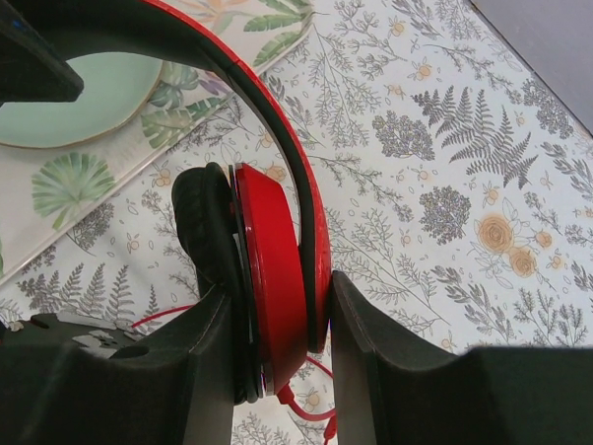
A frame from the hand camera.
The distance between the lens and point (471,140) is 425 mm.
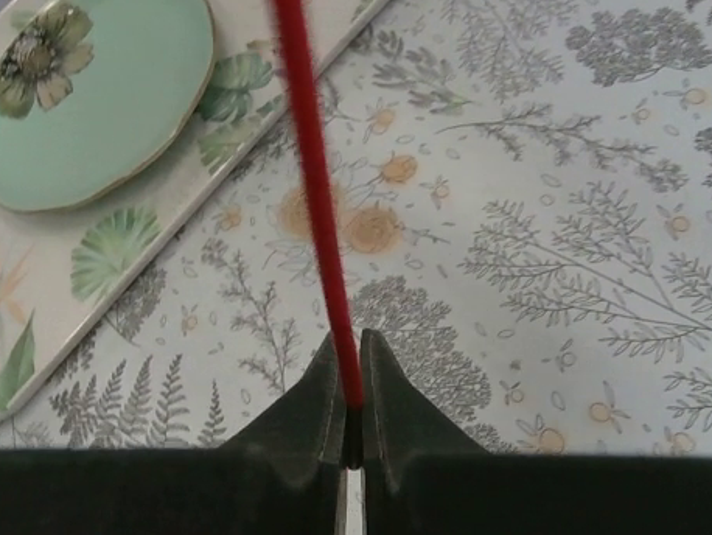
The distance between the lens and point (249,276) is 348 mm.
